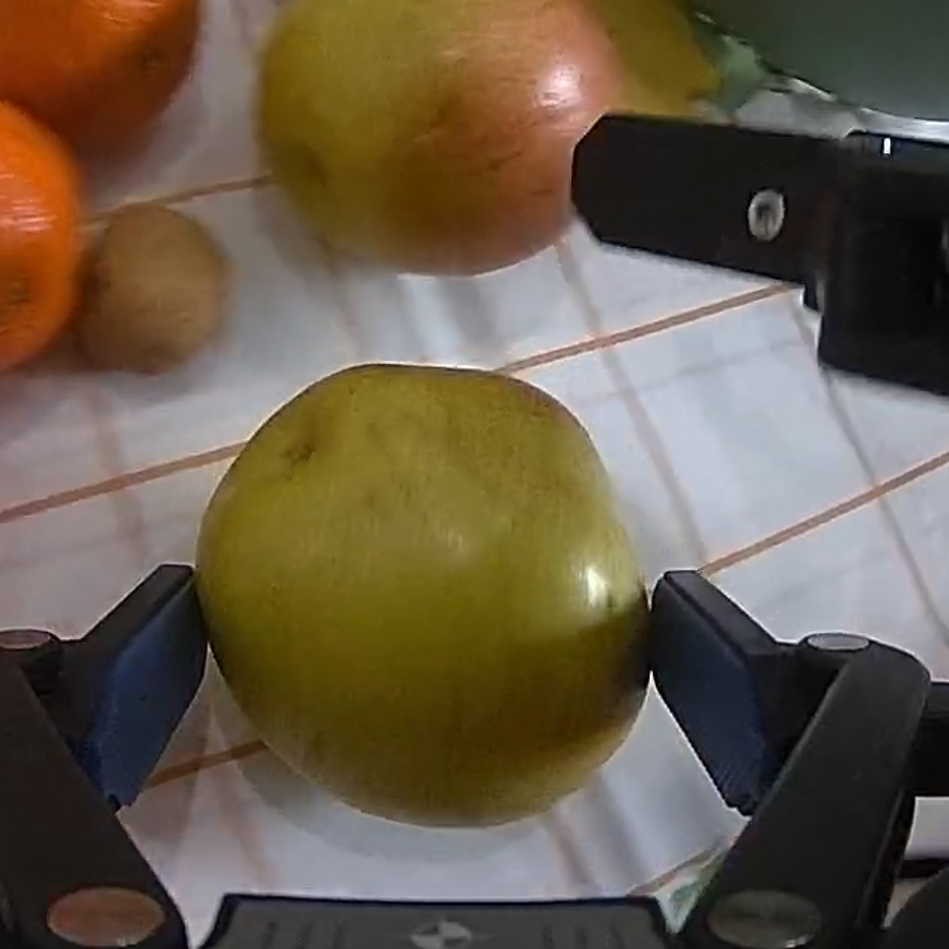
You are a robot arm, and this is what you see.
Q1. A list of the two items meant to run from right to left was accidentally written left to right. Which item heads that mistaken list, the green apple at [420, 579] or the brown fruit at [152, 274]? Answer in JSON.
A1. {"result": "the brown fruit"}

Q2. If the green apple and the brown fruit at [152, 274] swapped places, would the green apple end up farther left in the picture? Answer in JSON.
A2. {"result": "yes"}

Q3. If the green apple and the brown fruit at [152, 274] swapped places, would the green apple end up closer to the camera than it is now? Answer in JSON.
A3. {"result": "no"}

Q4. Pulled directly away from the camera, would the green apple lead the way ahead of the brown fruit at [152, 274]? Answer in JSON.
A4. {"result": "no"}

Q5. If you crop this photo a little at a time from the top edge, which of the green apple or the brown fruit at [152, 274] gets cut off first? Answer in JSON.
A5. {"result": "the brown fruit"}

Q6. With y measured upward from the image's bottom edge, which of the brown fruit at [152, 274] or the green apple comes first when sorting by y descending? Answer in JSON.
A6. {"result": "the brown fruit"}

